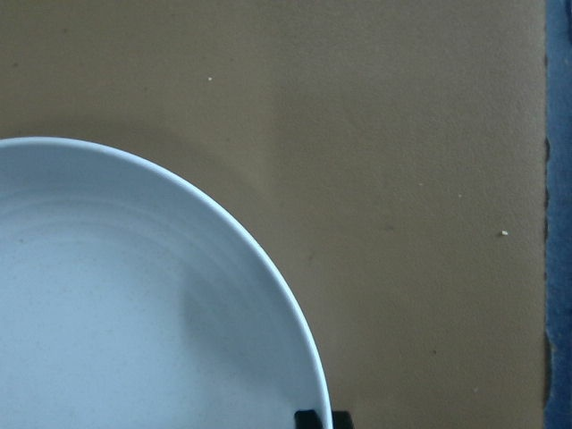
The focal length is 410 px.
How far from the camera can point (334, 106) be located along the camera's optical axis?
0.556 ft

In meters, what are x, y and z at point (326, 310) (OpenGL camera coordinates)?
(0.016, -0.040, -0.172)

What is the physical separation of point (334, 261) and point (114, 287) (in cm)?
9.4

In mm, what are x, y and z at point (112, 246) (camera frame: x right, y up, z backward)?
(-74, -14, -174)

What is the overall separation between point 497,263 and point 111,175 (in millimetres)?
155

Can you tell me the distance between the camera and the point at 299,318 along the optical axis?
0.155 m

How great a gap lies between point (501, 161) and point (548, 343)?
72 millimetres

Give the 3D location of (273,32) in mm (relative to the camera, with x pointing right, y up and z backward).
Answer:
(-6, 76, -173)

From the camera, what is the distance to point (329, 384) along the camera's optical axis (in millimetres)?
172

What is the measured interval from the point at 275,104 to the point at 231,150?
27 millimetres

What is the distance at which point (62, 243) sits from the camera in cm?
17.4

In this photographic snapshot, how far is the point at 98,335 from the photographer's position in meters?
0.176

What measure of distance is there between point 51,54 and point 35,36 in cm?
1.3

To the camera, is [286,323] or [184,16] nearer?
[286,323]

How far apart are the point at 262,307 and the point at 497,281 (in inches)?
3.63

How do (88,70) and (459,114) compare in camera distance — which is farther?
(88,70)

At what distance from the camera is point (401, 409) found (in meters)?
0.168

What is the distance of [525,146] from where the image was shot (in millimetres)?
158

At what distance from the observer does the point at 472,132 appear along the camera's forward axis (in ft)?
0.528

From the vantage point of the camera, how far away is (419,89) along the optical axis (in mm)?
164
